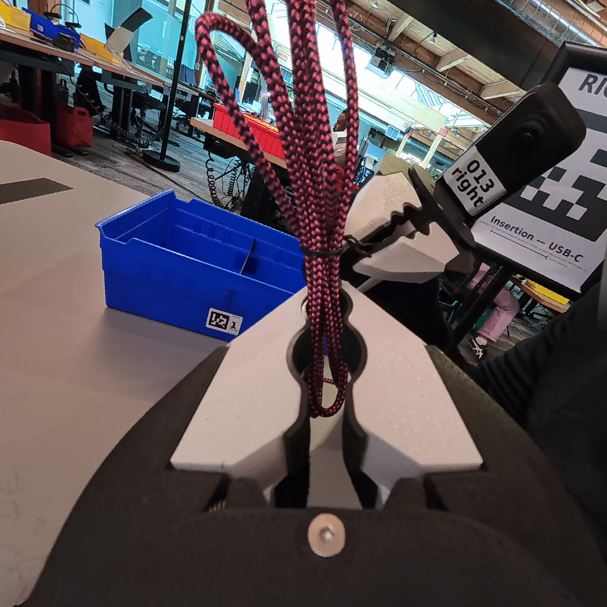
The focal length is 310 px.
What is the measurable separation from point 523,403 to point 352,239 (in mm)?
338

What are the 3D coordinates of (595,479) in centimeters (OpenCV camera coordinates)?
(23.4, 14.1, 22.4)

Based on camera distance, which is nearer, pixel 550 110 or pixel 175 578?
pixel 175 578

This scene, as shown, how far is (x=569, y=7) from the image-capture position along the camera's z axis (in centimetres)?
288.7

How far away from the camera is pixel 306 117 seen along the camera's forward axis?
3.90 inches

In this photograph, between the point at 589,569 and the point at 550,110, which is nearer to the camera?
the point at 589,569

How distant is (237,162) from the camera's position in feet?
11.525

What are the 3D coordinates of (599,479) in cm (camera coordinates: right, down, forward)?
(23.5, 14.0, 22.2)

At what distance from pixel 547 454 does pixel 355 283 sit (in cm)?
26.5

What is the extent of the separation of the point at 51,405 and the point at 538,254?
668mm

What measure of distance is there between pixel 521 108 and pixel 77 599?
0.872 feet

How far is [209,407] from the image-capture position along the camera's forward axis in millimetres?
76

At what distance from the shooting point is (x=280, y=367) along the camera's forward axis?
0.286 feet

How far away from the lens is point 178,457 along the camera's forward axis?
6.5 centimetres

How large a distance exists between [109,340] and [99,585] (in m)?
0.350

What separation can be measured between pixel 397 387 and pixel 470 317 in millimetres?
596

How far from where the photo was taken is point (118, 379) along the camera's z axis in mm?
310

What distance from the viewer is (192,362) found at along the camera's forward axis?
0.361 m

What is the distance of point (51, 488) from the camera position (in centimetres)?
22.0

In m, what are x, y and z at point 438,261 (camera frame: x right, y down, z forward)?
(0.071, -0.021, 0.157)
